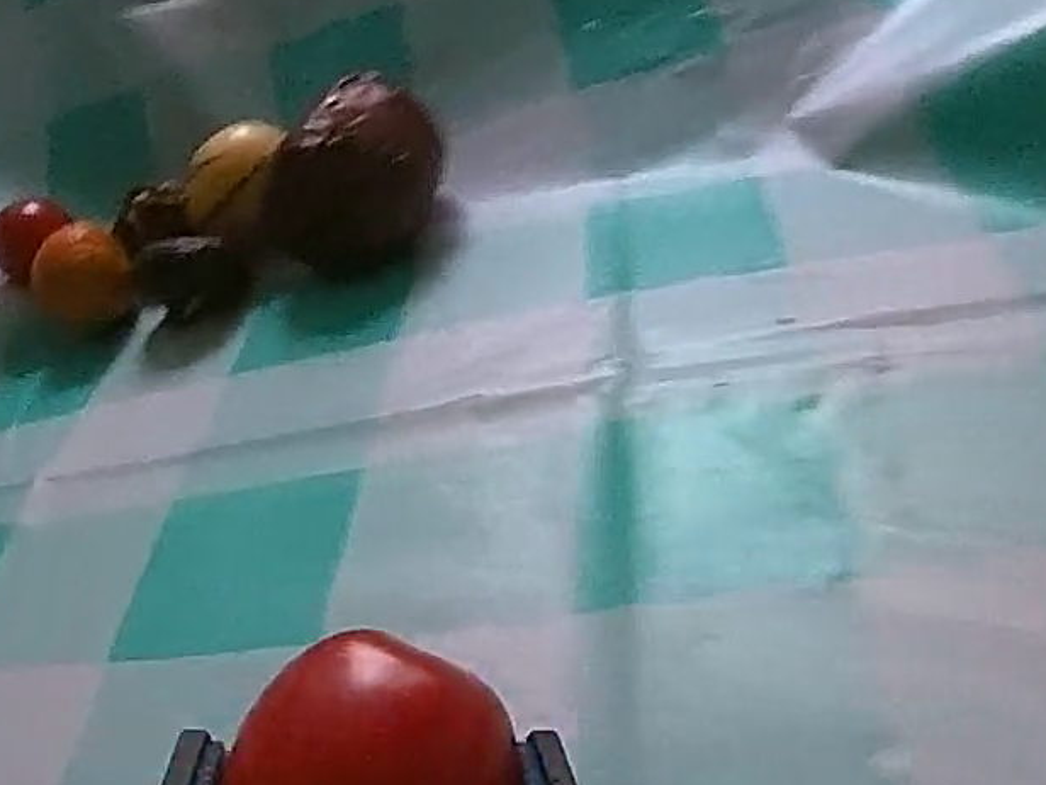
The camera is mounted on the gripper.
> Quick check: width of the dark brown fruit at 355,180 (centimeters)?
5.3 centimeters
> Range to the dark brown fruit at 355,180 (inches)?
12.4 inches
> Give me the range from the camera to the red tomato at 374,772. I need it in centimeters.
10.5 centimeters
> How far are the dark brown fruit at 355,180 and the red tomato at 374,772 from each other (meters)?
0.245 meters
